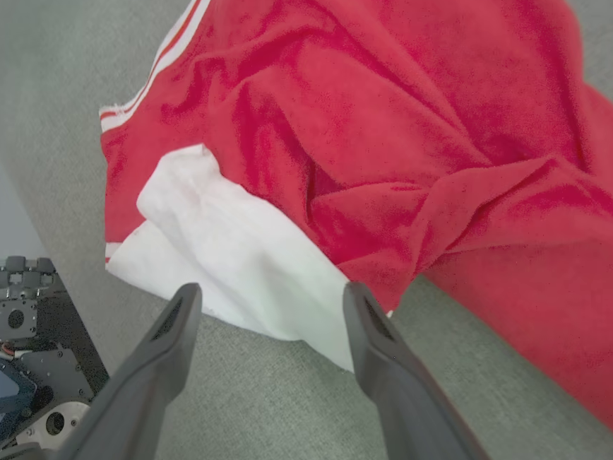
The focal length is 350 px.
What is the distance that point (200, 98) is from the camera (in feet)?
0.660

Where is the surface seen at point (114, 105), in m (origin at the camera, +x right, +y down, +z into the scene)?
(-0.130, -0.085, 0.231)

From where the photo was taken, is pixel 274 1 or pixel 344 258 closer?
pixel 344 258

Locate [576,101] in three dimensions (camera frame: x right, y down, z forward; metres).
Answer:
(0.099, -0.047, 0.142)

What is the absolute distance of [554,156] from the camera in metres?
0.134

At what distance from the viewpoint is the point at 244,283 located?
6.09 inches

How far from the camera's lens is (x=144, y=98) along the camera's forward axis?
8.49 inches

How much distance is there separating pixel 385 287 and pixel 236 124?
107 mm

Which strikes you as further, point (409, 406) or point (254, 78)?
point (254, 78)

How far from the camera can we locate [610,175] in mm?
137

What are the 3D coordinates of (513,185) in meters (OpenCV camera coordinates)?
(0.072, -0.015, 0.132)

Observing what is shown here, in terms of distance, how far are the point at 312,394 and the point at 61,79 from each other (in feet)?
0.938

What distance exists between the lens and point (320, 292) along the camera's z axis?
0.146 metres

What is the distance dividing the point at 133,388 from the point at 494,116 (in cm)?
16.3

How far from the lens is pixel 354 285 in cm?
10.3

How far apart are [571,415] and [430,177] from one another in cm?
11.2

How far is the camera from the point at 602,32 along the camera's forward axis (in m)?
0.194

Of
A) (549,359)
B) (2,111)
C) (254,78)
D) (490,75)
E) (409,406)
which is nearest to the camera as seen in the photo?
(409,406)

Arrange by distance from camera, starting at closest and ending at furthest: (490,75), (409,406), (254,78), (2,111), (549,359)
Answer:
(409,406) < (549,359) < (490,75) < (254,78) < (2,111)

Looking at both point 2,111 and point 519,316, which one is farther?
point 2,111

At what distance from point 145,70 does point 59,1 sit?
0.422 ft

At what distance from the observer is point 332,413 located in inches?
6.28
